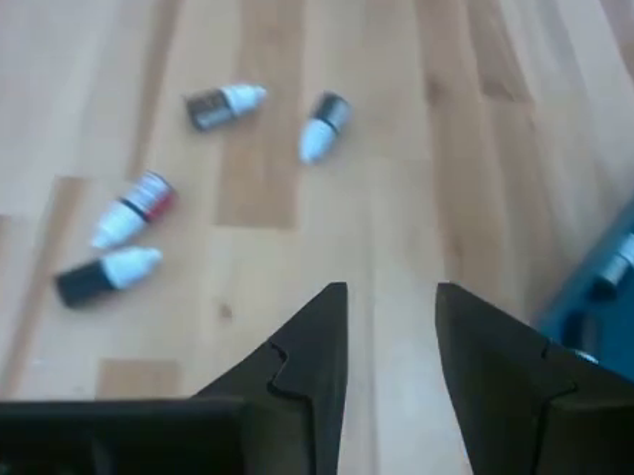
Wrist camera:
Relative to the camera, the white cap at [319, 136] sits at a depth of 11.1 inches.
Relative to the jaws, the side-to-side position of the white cap at [319, 136] is 1.1 inches left.
Depth-wise, along the approach, the bottle at [138, 209] lies in front of the fingers by 5.2 inches.
From the hand's current position, the bottle at [138, 209] is to the left.
